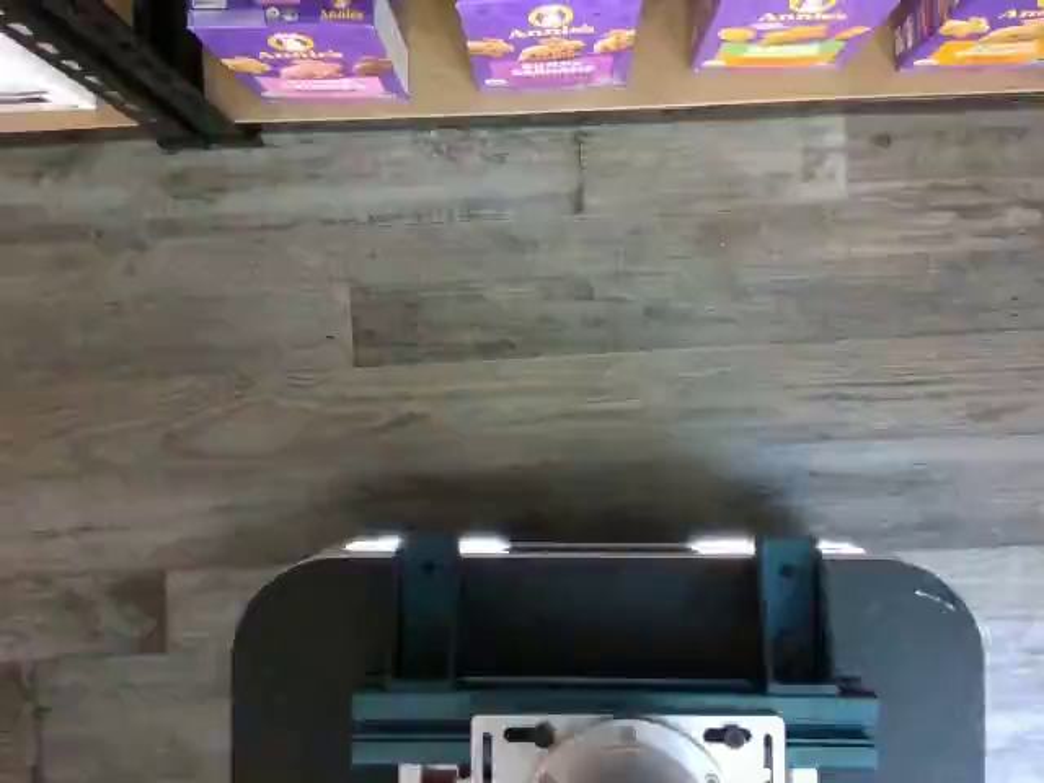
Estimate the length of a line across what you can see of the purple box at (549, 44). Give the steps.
True size ~ 13.7 cm
Edges: (467, 44), (632, 44)
Size in pixels = 632 - 467 = 165 px
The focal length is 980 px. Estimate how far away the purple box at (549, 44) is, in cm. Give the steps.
Distance = focal length * true size / size in pixels = 980 * 13.7 / 165 = 81.4 cm
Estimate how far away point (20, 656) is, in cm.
100.1
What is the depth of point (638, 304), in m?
0.989
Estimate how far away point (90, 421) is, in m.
1.003
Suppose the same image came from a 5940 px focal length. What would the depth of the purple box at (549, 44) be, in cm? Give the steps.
Distance = focal length * true size / size in pixels = 5940 * 13.7 / 165 = 493.2 cm
